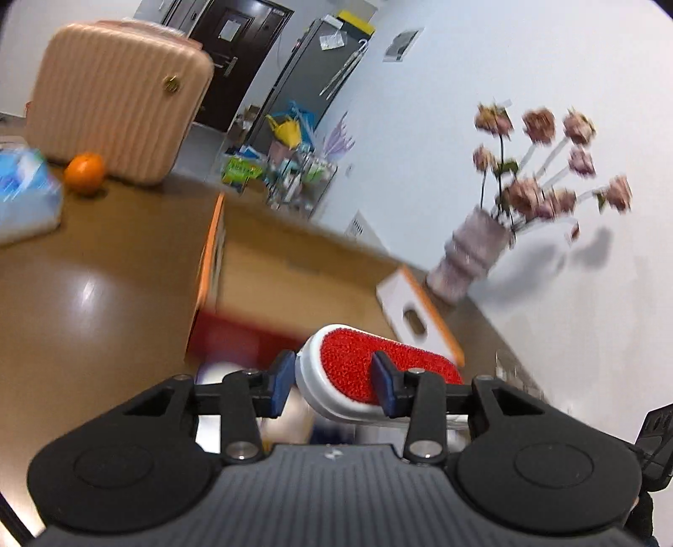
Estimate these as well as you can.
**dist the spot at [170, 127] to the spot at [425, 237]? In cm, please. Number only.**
103.8

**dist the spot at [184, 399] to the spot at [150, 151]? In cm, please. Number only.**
45.4

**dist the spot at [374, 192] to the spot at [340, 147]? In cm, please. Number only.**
78.3

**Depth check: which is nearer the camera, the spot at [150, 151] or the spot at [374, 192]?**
spot at [150, 151]

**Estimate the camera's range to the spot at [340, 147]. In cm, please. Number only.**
218.2

